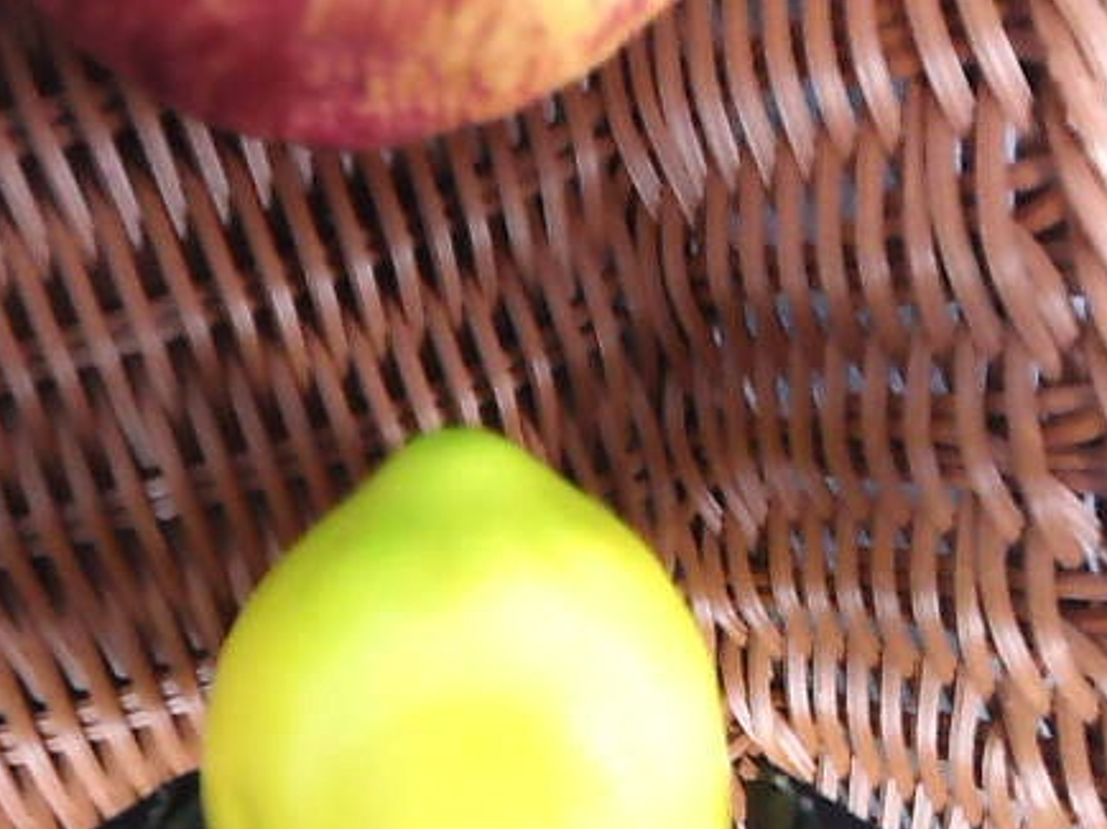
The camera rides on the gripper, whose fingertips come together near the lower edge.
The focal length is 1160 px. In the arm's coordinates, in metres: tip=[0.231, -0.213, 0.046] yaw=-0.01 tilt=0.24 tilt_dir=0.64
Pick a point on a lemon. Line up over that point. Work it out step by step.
Lemon: at (468, 804)
Spot straight below the gripper: (480, 807)
Gap right in the picture ~ -0.005 m
Gap up in the picture ~ 0.011 m
Picture right, in the arm's axes = (cos(yaw), sin(yaw)) = (cos(-0.01), sin(-0.01)) = (1.000, -0.010)
Picture up, in the arm's axes = (-sin(yaw), cos(yaw)) = (0.010, 1.000)
Move = gap right * picture right + gap up * picture up = -0.005 * (1.000, -0.010) + 0.011 * (0.010, 1.000) = (-0.005, 0.011) m
Goal = tip + move = (0.231, -0.213) + (-0.005, 0.011) = (0.226, -0.202) m
Length of the move = sqrt((-0.005)**2 + 0.011**2) = 0.012 m
Lined up to begin with (within 0.02 m)? 0.012 < 0.02, so yes
